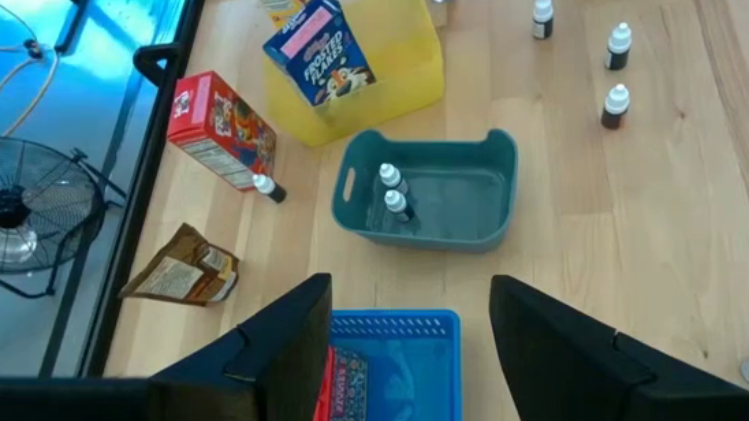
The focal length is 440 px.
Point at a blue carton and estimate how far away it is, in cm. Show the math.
Position in the image: (315, 49)
Edge pixels: (296, 14), (335, 97)
Size in the image = sqrt((335 - 296)**2 + (97 - 14)**2) = 92 px
Real size ~ 8.6 cm
Distance from the camera = focal length * real size / size in the image = 440 * 8.6 / 92 = 41.1 cm
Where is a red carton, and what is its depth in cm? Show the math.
Position in the image: (218, 129)
Edge pixels: (176, 91), (258, 173)
Size in the image = sqrt((258 - 176)**2 + (173 - 91)**2) = 116 px
Real size ~ 11.3 cm
Distance from the camera = focal length * real size / size in the image = 440 * 11.3 / 116 = 42.9 cm
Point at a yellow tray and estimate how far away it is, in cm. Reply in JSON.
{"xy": [387, 15], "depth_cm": 50.0}
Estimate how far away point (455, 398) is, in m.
0.295
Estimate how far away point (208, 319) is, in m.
0.466
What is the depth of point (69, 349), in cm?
164.5
